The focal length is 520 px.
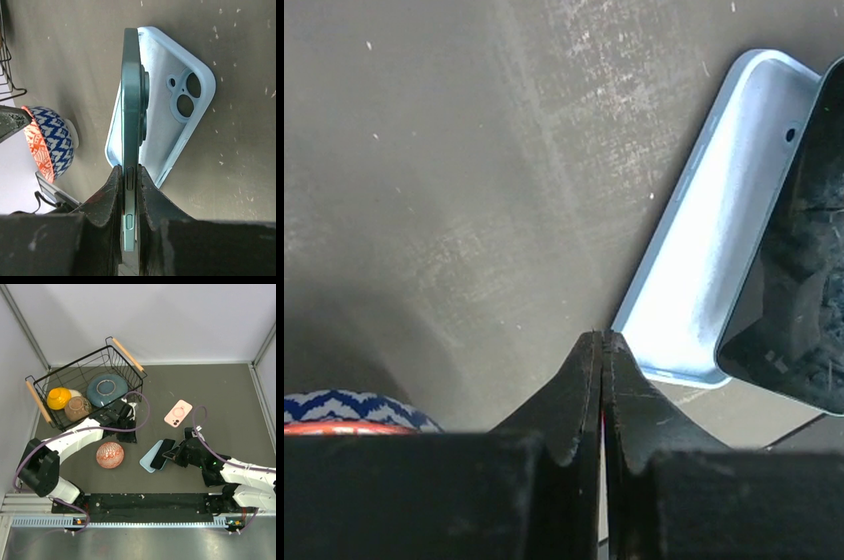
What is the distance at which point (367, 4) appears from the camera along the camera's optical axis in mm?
161

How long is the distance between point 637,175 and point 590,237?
32 mm

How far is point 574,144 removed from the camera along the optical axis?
199mm

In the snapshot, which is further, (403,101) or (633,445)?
(403,101)

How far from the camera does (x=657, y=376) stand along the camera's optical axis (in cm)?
25.5

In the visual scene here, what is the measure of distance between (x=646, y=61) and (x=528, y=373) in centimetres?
14.0

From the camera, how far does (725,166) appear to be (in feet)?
0.721

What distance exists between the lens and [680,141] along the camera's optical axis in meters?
0.212

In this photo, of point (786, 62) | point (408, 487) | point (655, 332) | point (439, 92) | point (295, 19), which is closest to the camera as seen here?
point (408, 487)

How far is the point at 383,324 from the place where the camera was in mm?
206

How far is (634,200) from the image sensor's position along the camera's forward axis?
0.712 feet

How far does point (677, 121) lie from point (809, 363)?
12.2cm

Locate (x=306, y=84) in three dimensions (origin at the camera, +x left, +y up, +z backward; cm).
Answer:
(8.0, 6.1, -16.5)

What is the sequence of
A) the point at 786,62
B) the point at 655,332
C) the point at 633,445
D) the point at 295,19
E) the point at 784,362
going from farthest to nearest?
the point at 655,332, the point at 784,362, the point at 786,62, the point at 295,19, the point at 633,445

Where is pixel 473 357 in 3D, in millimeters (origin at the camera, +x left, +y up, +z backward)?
(38, -33, -226)

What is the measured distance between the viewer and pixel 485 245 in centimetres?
20.6

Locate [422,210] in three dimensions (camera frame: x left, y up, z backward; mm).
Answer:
(51, 25, -193)

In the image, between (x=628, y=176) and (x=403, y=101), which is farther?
(x=628, y=176)

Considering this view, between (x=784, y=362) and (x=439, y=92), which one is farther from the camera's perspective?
(x=784, y=362)

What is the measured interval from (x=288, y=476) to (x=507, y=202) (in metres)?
0.172

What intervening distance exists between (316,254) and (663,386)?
0.172m

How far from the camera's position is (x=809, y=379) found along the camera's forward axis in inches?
8.95

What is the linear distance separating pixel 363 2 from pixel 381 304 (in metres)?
0.103
